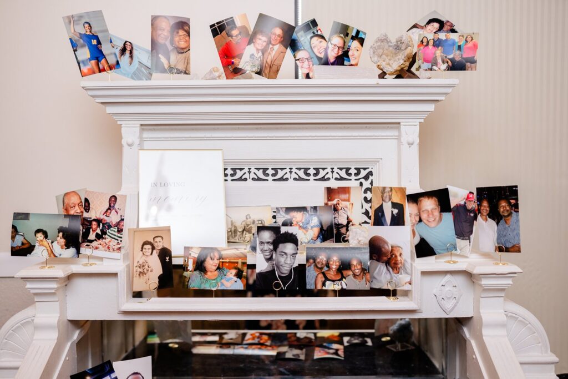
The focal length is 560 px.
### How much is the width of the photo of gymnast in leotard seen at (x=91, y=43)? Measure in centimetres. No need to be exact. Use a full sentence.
From the image, the width of the photo of gymnast in leotard seen at (x=91, y=43) is estimated at 8 cm.

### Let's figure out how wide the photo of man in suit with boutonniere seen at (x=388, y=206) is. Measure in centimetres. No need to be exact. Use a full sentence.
The real-world width of the photo of man in suit with boutonniere seen at (x=388, y=206) is close to 9 cm.

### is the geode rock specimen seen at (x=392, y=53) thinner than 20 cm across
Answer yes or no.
Yes.

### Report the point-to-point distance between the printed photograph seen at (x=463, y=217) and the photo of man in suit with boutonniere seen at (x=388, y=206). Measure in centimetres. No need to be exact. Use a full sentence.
The photo of man in suit with boutonniere seen at (x=388, y=206) lies at a distance from the printed photograph seen at (x=463, y=217) of about 18 cm.

